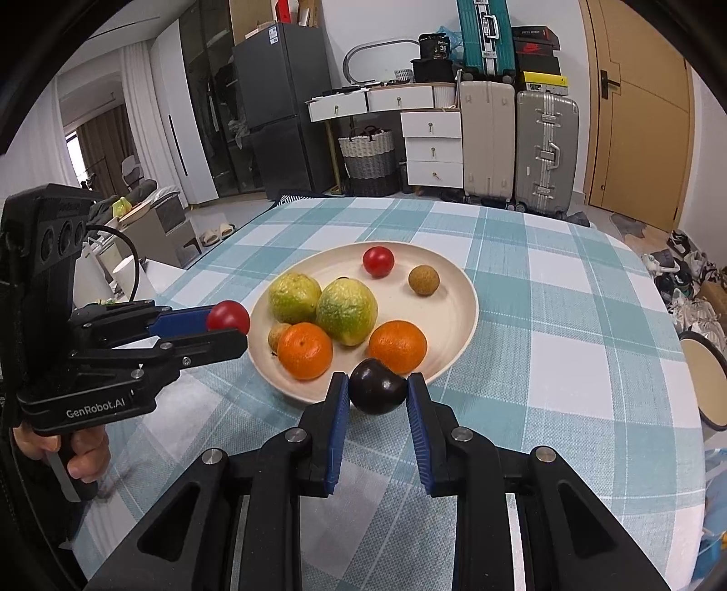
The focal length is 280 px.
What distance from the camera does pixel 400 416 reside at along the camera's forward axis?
187mm

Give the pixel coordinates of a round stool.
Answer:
(704, 377)

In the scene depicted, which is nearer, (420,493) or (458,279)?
(420,493)

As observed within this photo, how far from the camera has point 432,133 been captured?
1430 millimetres

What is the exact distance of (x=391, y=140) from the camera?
1652 millimetres

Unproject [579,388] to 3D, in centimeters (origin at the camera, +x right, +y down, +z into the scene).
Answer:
(16.3, 5.9, 17.5)

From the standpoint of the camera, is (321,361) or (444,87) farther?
(444,87)

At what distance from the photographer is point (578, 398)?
0.553 feet

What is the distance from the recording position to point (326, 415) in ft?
0.290

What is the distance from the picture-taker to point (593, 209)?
1.538 meters

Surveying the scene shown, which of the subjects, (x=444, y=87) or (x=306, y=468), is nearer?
(x=306, y=468)

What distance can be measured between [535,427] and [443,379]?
0.262 feet

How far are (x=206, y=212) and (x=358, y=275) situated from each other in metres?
3.180

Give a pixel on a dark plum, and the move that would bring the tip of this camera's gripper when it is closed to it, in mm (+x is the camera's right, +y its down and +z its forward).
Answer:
[377,391], offset (-1, -3, -10)

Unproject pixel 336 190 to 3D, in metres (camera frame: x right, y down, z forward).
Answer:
(-0.313, -0.968, 2.007)

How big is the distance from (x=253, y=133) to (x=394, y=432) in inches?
97.96

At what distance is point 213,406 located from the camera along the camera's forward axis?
0.674 feet

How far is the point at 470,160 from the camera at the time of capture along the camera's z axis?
146.3 cm

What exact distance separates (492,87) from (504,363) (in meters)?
1.663
